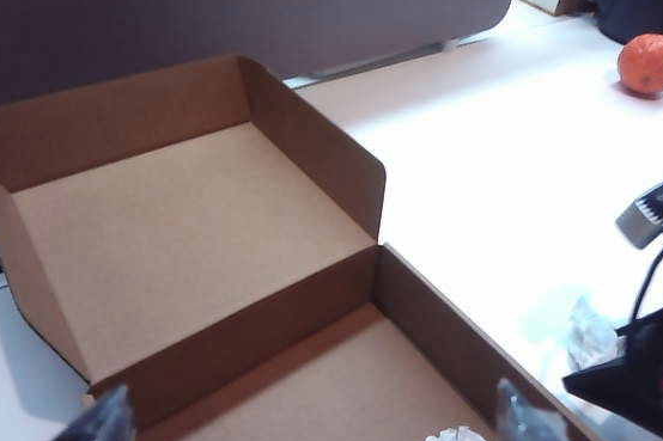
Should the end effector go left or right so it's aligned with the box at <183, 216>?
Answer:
Left.
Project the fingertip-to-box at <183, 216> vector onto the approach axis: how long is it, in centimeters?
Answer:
25.8 cm.
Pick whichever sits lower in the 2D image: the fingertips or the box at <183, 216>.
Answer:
The fingertips.
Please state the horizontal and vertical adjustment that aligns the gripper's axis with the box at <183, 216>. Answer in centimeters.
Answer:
Left: 12.1 cm, down: 12.3 cm.
